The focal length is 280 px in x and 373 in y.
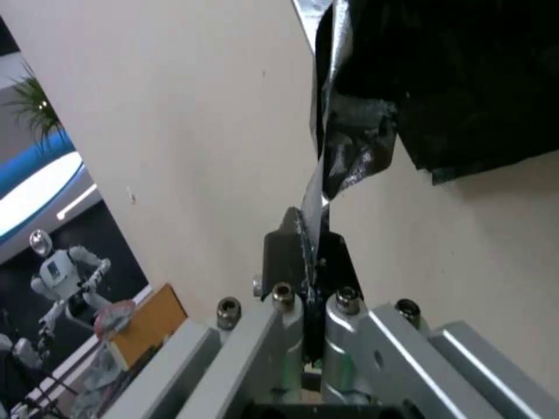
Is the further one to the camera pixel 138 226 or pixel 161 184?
pixel 138 226

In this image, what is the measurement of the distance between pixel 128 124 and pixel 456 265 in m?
0.992

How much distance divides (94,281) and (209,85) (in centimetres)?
202.7

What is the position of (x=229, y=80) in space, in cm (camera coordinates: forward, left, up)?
(59.3, 10.8, 20.7)

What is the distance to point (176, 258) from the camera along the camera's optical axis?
120.5cm

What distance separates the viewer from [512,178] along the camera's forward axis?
0.360 metres

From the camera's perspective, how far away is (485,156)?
1.051 feet

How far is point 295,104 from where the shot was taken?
1.692 ft

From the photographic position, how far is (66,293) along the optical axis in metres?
2.022

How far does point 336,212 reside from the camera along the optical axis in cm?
56.6

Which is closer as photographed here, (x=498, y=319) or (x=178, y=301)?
(x=498, y=319)

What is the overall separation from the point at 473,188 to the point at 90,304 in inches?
97.19

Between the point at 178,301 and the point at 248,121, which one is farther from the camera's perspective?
the point at 178,301

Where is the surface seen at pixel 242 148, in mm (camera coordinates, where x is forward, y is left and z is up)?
(661, 88, 112)

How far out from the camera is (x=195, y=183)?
33.67 inches

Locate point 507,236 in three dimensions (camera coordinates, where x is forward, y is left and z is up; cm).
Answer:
(39.0, -31.5, -2.5)

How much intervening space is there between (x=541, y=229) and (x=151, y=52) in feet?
2.690

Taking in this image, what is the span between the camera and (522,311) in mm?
420

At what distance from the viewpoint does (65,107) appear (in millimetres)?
1288

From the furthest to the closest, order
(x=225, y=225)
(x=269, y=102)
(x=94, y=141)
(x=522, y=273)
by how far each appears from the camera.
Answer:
1. (x=94, y=141)
2. (x=225, y=225)
3. (x=269, y=102)
4. (x=522, y=273)

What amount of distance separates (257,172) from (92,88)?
776 mm

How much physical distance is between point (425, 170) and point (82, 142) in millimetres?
1487

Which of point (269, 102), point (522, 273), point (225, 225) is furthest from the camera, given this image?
point (225, 225)
